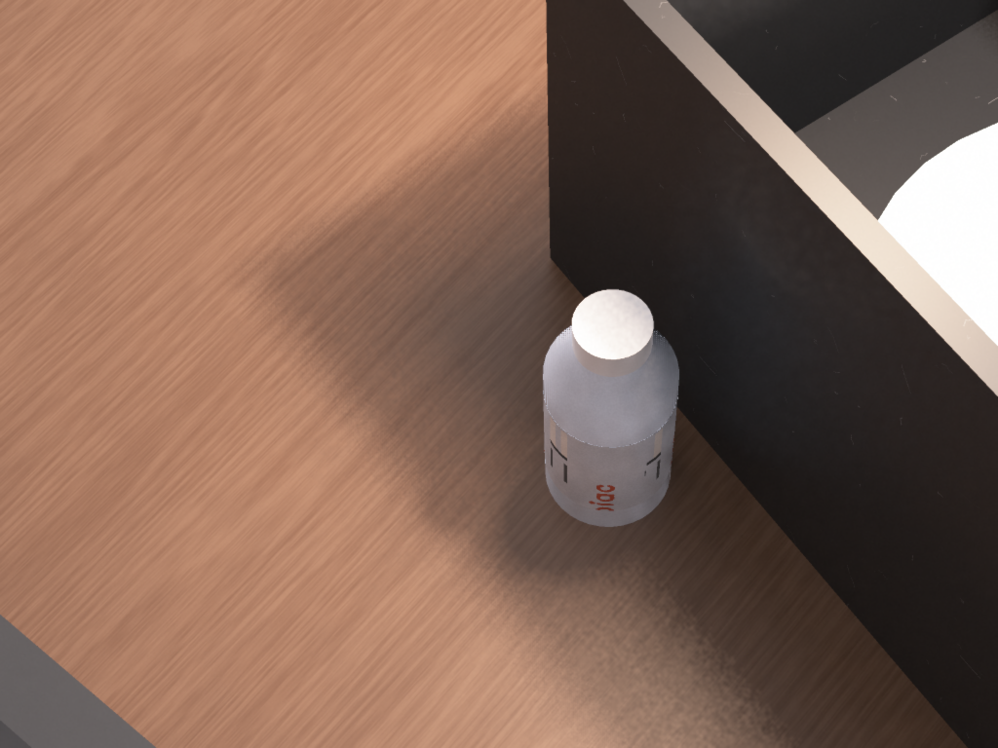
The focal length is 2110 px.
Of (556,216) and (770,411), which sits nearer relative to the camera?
(770,411)

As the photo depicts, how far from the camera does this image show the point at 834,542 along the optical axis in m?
0.82

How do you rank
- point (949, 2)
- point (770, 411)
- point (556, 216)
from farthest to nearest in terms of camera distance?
1. point (949, 2)
2. point (556, 216)
3. point (770, 411)

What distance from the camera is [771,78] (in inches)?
35.55

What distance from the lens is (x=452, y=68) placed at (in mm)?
985

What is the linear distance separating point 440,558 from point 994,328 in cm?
24.4

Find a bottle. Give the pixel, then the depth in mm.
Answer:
[609,411], 789 mm

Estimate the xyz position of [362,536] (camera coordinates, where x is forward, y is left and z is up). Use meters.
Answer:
(0.866, 0.056, -0.067)

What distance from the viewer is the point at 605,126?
2.602 ft

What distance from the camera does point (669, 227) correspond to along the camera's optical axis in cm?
79.3

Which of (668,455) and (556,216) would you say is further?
(556,216)

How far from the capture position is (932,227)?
871mm

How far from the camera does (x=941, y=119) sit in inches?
37.69

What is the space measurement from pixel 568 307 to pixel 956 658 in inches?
9.43

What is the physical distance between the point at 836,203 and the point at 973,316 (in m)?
0.20

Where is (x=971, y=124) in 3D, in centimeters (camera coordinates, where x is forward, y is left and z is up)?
(95.5, -21.4, 11.3)

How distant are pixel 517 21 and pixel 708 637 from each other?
0.32 m

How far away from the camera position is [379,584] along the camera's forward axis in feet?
2.81
